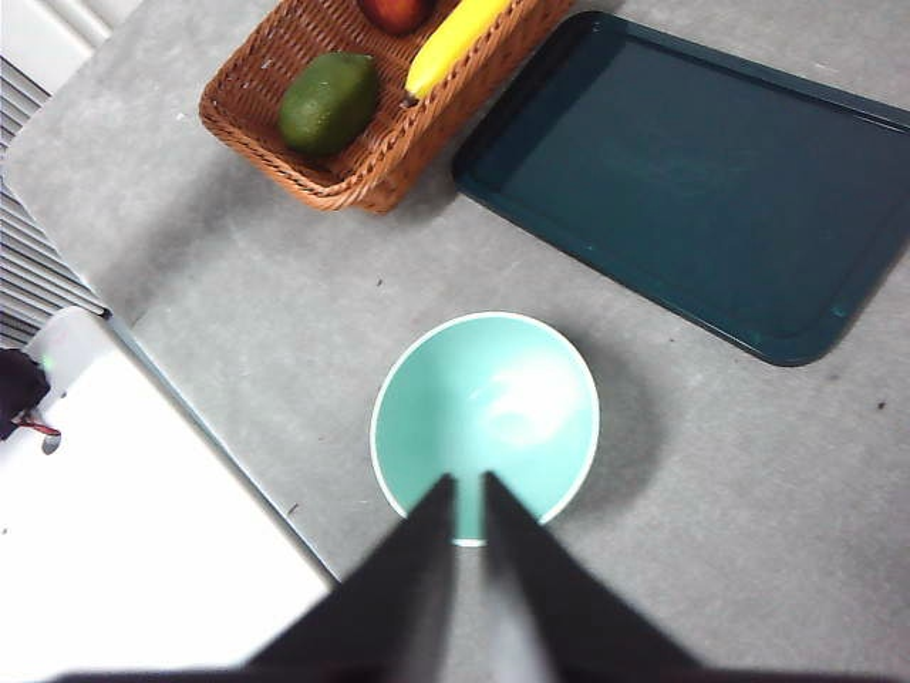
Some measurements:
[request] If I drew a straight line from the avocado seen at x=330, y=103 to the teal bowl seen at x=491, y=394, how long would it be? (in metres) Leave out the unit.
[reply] 0.248
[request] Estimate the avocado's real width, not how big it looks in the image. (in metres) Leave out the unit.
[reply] 0.071
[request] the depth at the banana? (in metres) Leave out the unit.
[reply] 0.429
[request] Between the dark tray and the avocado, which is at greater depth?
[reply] avocado
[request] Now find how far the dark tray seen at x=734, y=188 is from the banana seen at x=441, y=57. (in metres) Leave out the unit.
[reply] 0.207
